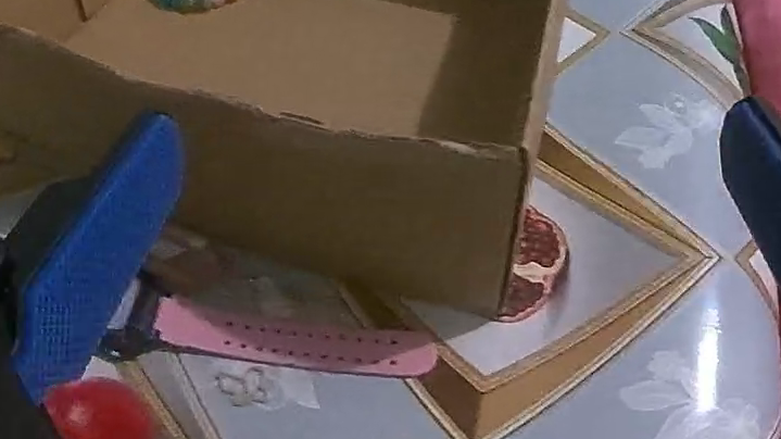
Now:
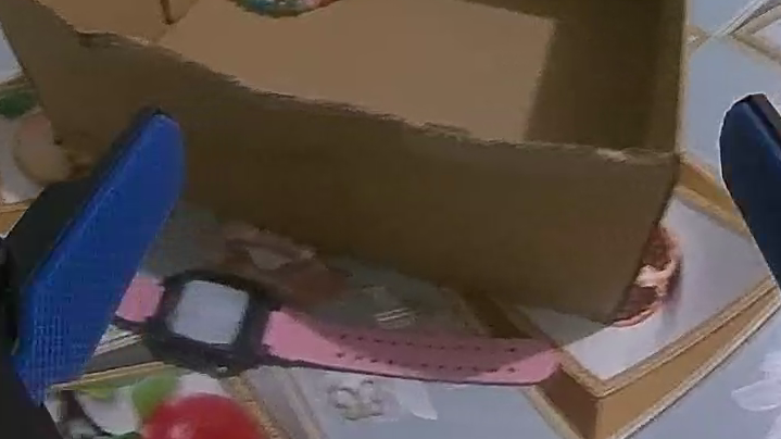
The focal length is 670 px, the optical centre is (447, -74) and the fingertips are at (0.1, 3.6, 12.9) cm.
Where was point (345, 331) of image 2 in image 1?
[231, 319]
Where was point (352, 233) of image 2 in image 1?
[243, 223]
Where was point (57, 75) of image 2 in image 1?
out of view
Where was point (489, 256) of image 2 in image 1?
[374, 249]
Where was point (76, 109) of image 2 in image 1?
out of view
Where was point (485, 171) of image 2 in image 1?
[370, 164]
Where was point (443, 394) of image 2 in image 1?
[327, 384]
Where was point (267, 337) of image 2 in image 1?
[158, 323]
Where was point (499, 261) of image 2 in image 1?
[383, 254]
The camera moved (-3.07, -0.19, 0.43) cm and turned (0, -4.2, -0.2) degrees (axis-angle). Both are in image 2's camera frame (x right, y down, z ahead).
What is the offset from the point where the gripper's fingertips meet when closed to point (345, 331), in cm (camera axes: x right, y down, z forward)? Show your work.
Same point in image 1: (231, 319)
Lens distortion: too large to triangulate
Estimated depth ≈ 23.4 cm
Right of the camera ≈ -4.2 cm
Down from the camera ≈ 16.5 cm
Offset = (right, down, depth) − fingertips = (-4.2, 16.5, 23.4) − (0.1, 3.6, 12.9) = (-4.3, 12.9, 10.5) cm
Between the fingers? no
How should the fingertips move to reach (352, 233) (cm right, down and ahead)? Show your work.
Same point in image 1: (243, 223)
Lens distortion: too large to triangulate
Estimated depth ≈ 24.8 cm
Right of the camera ≈ -3.8 cm
Down from the camera ≈ 12.4 cm
Offset = (right, down, depth) − fingertips = (-3.8, 12.4, 24.8) − (0.1, 3.6, 12.9) = (-3.9, 8.8, 11.9) cm
Between the fingers? no
